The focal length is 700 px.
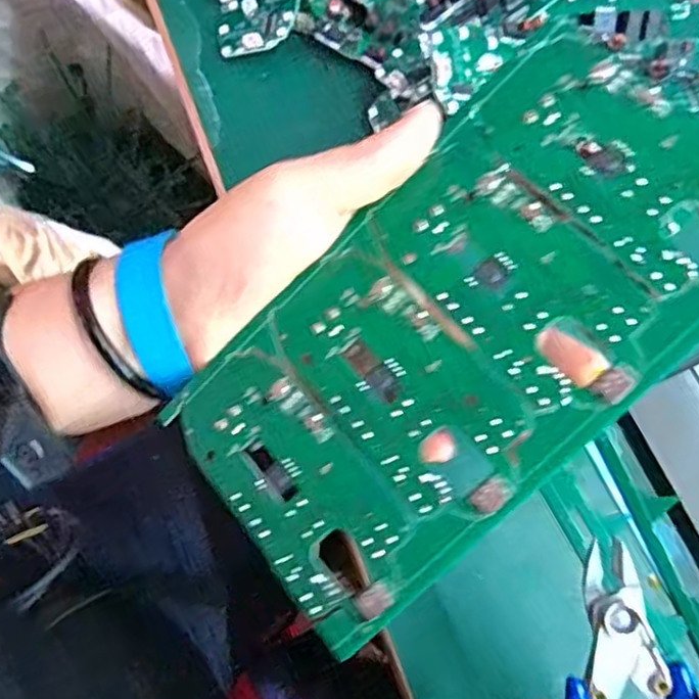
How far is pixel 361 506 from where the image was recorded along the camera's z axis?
8.73 inches

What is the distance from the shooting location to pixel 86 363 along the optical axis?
0.26 m

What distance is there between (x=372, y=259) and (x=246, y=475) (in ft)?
0.28

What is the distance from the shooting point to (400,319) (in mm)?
234

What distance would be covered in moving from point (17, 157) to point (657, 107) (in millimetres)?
700

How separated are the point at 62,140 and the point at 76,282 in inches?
22.99

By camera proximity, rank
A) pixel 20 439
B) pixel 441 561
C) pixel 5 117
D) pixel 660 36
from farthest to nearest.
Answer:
pixel 5 117, pixel 660 36, pixel 20 439, pixel 441 561

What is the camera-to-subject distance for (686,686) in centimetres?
20.3

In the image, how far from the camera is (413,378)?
228mm

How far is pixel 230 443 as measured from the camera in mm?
241

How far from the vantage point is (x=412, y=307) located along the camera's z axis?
0.768ft

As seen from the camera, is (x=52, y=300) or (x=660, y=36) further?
(x=660, y=36)

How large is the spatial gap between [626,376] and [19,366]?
0.696ft

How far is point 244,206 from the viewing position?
23.5cm

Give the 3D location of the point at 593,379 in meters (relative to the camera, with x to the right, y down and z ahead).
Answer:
(0.071, 0.010, 0.210)

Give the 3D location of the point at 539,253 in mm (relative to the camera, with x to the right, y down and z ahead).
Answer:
(59, -29, 226)

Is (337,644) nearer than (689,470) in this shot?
Yes

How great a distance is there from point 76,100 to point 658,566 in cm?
71.4

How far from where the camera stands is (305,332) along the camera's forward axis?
24.3cm

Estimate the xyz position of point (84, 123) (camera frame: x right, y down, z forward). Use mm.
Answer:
(-290, -243, 769)

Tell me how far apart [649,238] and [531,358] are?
49mm

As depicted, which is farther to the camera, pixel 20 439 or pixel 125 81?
pixel 125 81

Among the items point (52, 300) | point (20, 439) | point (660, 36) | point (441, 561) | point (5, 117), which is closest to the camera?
point (441, 561)
